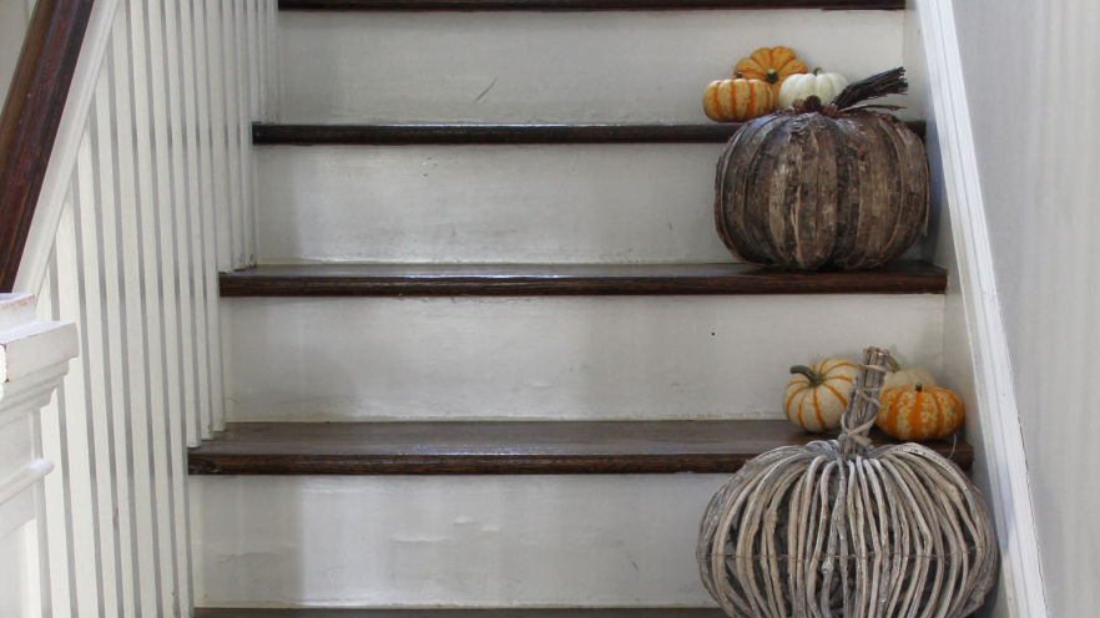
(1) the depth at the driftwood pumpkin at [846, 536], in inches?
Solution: Its depth is about 99.2 in.
